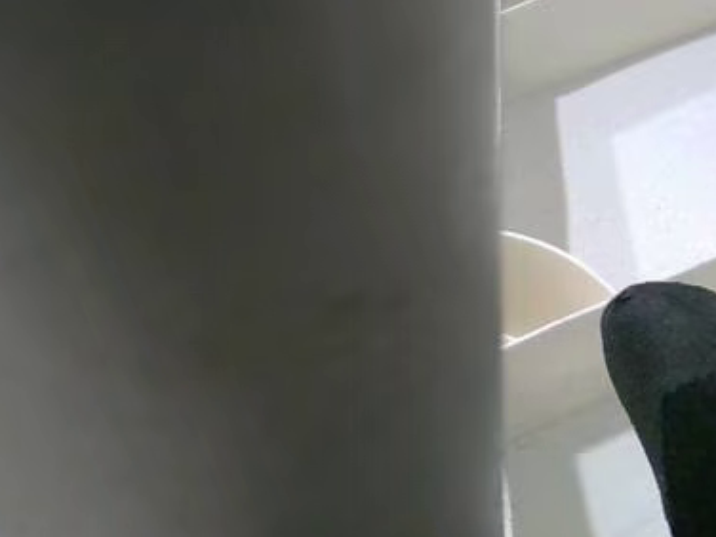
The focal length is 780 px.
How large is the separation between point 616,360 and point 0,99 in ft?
0.250

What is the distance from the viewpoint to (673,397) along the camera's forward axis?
81 mm

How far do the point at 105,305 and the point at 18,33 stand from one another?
0.060ft

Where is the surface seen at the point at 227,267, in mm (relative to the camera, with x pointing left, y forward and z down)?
(9, 52, 0)

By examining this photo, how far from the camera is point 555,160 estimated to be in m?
0.278

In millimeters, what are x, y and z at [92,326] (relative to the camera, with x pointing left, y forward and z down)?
(18, 52, 4)

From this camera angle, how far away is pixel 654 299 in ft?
0.303

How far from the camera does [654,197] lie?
0.830ft

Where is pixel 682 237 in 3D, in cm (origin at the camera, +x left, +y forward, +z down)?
(-9.7, 23.6, -1.0)

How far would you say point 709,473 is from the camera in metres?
0.076

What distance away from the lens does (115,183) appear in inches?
1.84

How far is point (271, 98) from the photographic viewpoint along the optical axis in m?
0.050

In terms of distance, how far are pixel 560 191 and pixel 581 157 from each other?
0.023 m

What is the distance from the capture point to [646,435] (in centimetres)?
8.7

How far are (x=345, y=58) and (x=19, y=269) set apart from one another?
1.01 inches

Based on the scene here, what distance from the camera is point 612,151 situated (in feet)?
0.908
